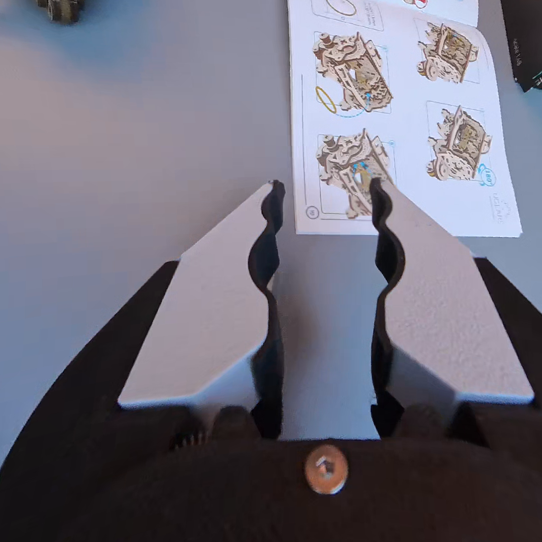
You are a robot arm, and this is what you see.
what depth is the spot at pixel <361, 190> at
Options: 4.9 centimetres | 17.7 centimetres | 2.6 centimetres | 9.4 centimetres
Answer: 17.7 centimetres
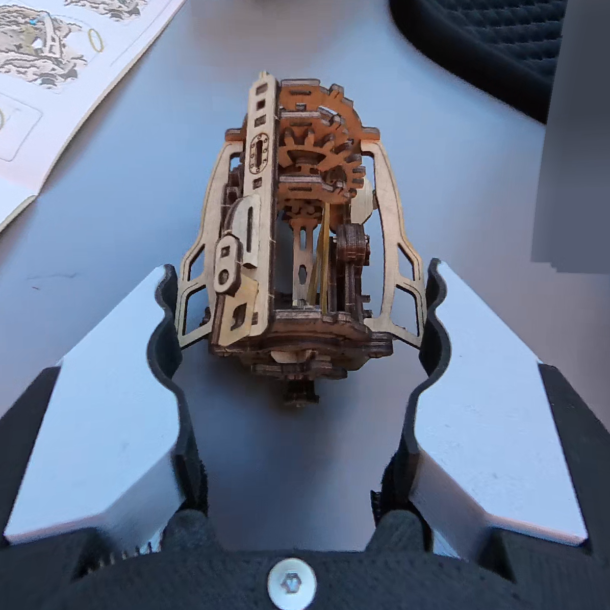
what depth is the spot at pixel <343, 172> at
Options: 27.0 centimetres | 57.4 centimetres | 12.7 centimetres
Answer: 12.7 centimetres
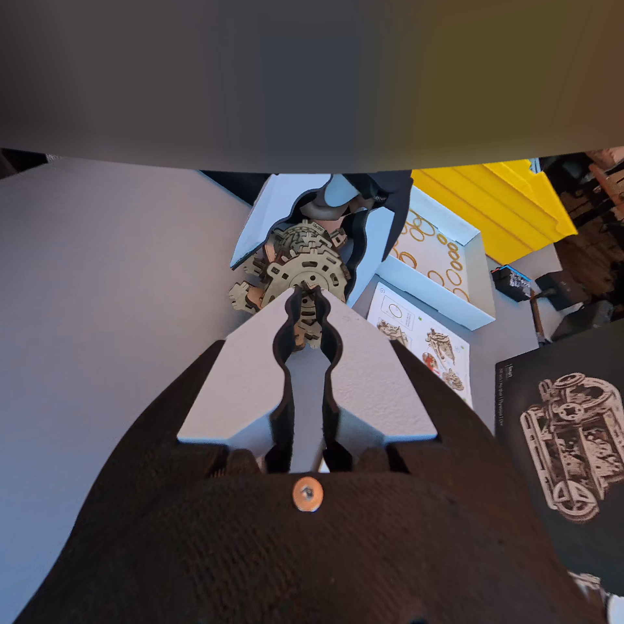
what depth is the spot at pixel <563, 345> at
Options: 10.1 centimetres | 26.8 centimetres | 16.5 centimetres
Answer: 26.8 centimetres
